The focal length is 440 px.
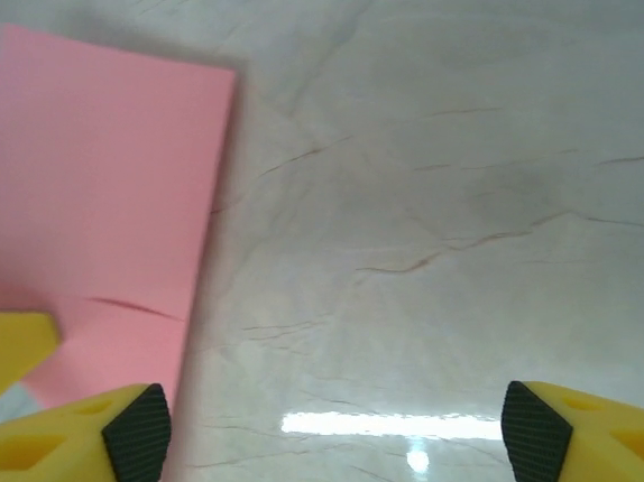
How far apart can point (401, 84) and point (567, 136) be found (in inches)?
2.09

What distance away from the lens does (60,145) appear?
190 mm

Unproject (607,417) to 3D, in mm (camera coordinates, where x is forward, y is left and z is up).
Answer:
(71, -47, -29)

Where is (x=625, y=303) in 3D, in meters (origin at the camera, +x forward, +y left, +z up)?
(0.125, -0.088, -0.018)

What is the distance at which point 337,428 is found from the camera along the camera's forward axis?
16.4cm

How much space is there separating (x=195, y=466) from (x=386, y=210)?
14.0cm

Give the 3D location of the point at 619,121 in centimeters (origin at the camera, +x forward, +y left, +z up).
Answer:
(12.2, -8.4, 3.4)

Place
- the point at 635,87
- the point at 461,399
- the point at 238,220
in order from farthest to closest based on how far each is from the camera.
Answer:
the point at 238,220
the point at 461,399
the point at 635,87

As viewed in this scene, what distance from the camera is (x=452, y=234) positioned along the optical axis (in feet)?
0.47

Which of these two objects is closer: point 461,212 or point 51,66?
point 461,212

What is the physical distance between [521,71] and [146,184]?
0.14 metres

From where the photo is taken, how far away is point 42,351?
170 mm

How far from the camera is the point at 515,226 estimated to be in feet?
0.44

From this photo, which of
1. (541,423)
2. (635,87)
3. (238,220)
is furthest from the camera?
(238,220)

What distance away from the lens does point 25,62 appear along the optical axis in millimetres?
196

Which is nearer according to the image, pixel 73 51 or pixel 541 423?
pixel 541 423

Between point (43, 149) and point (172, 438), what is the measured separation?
0.14 meters

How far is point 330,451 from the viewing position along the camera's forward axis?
0.544 feet

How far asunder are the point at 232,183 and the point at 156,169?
36 millimetres

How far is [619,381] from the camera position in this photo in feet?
0.42

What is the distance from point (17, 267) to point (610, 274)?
0.23 m

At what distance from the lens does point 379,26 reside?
0.476 feet

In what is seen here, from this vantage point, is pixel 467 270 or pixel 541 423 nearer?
pixel 541 423
